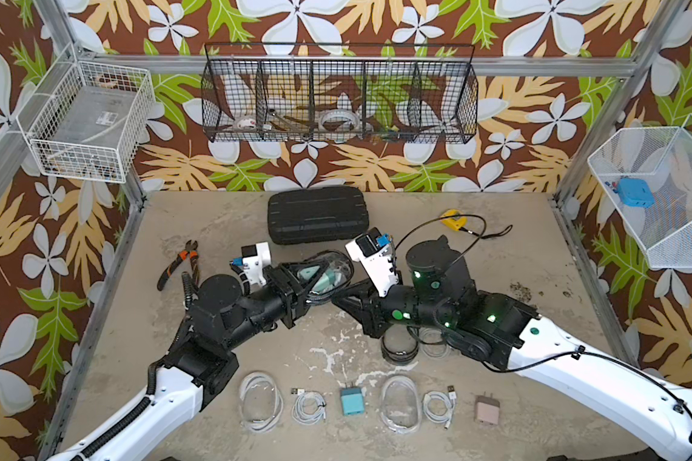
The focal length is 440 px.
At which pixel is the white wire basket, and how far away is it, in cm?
(90, 121), 87.0 cm
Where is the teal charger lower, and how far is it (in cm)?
(352, 399), 86.4 cm
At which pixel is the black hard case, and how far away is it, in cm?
(294, 215), 111.7 cm
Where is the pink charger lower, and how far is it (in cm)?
(487, 407), 85.5 cm
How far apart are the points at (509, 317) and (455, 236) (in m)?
0.630
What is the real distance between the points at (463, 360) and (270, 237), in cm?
53.3
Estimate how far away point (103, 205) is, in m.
1.099
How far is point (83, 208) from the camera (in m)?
1.008
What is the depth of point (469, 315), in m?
0.573
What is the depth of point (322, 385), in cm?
90.2
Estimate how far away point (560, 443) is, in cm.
83.5
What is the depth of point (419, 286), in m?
0.562
